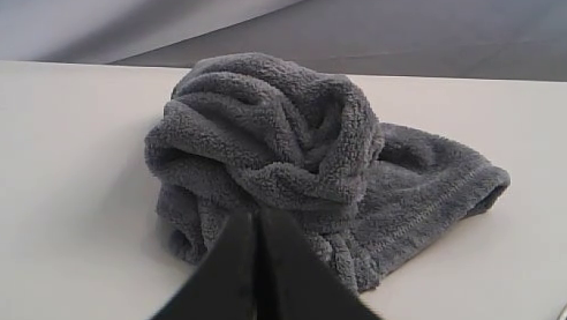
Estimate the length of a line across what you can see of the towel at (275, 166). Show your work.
Actual size ≈ 27.7 cm
Opposite edges: (146, 144), (491, 205)
Apparent size = √((491 − 146)² + (205 − 144)²) = 350 px
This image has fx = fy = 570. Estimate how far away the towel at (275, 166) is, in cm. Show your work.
Depth = focal length × actual size ÷ apparent size = 570 × 27.7 ÷ 350 = 45.1 cm
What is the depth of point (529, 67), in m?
1.12
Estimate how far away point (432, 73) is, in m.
1.13
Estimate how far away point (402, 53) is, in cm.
111.7
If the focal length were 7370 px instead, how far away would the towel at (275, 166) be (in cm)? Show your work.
Depth = focal length × actual size ÷ apparent size = 7370 × 27.7 ÷ 350 = 583.3 cm
